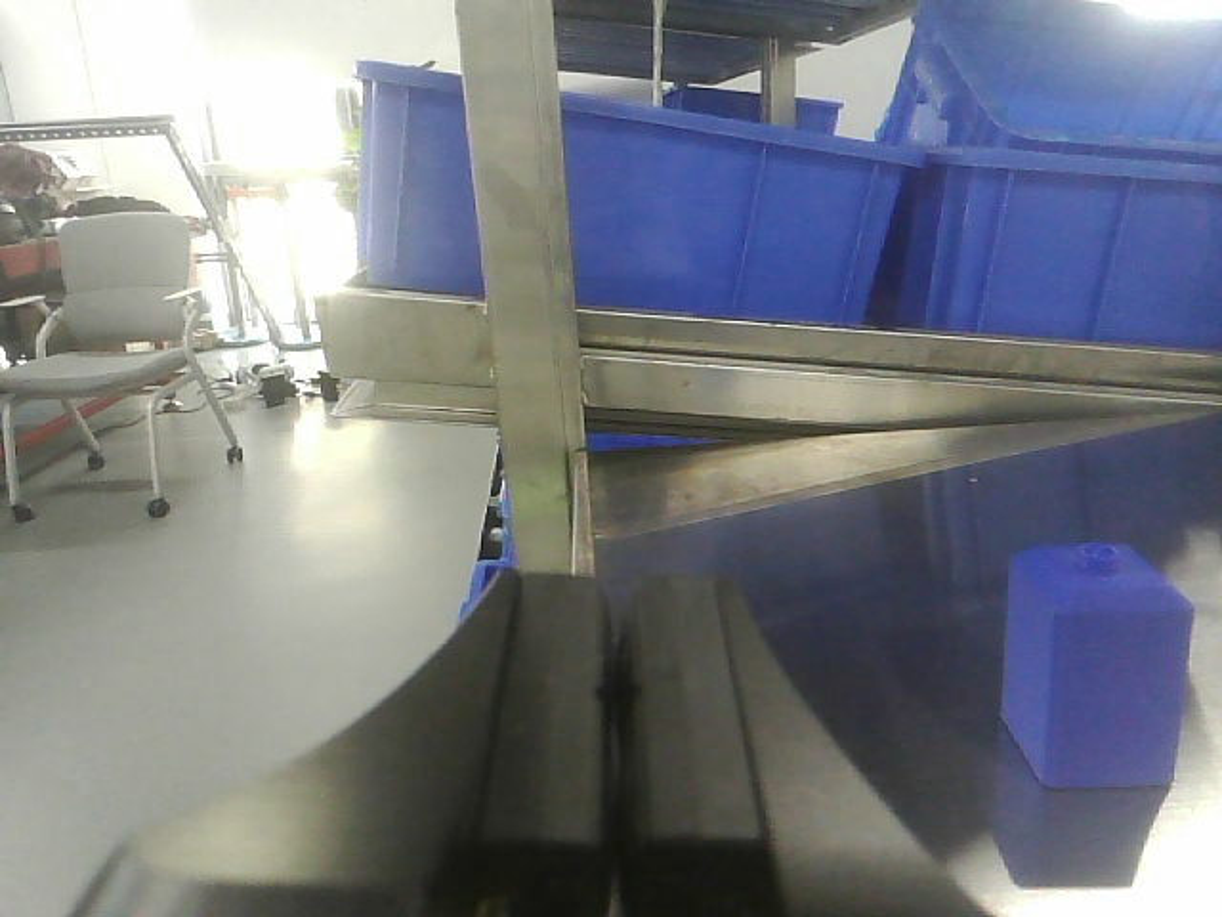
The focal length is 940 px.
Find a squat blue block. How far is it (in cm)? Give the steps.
Pixel: (1095, 660)
Edges: (1089, 788), (1104, 544)
Apparent size = √((1104 - 1089)² + (788 - 544)²) = 244 px
Actual size ≈ 8.0 cm
Depth = focal length · actual size / apparent size = 940 · 8.0 / 244 = 30.8 cm
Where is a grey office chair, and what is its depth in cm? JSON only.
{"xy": [105, 325], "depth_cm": 273.3}
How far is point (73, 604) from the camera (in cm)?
197.9
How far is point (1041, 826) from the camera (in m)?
0.300
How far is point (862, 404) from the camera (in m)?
0.738
